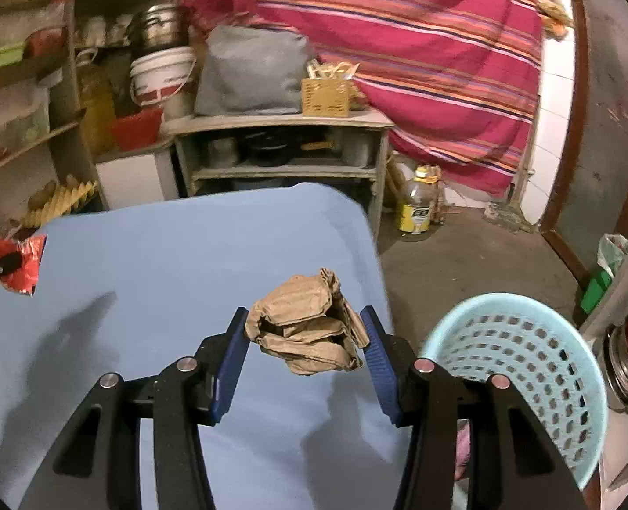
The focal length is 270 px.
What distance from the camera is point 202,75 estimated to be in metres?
0.848

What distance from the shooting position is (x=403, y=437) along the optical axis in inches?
6.46

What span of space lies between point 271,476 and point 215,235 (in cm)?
31.1

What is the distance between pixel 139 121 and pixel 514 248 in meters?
1.792

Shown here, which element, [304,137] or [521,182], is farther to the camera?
[521,182]

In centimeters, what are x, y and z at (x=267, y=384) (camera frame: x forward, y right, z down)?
(20.6, -3.8, 10.8)

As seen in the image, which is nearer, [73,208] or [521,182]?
[73,208]

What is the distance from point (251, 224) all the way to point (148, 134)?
73.8 centimetres

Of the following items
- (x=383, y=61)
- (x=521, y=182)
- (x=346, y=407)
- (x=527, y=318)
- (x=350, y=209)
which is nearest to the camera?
(x=346, y=407)

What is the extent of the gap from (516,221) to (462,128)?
661 mm

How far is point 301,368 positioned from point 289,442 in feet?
0.368

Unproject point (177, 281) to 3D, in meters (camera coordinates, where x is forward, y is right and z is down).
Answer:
(0.298, -0.165, 0.034)

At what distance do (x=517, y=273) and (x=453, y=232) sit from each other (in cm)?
40.3

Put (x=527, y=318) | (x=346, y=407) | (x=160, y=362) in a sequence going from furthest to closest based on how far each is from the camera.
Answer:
1. (x=527, y=318)
2. (x=160, y=362)
3. (x=346, y=407)

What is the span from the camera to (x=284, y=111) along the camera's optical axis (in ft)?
2.756

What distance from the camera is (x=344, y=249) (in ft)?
1.134

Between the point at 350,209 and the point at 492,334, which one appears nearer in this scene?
the point at 492,334

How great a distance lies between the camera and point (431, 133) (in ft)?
3.741

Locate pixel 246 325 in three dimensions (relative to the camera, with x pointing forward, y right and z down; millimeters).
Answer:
(102, -26, 28)

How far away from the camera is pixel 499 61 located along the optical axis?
0.834 m

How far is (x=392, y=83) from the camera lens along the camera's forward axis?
1.004 metres

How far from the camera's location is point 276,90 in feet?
2.593

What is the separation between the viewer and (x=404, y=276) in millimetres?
1030
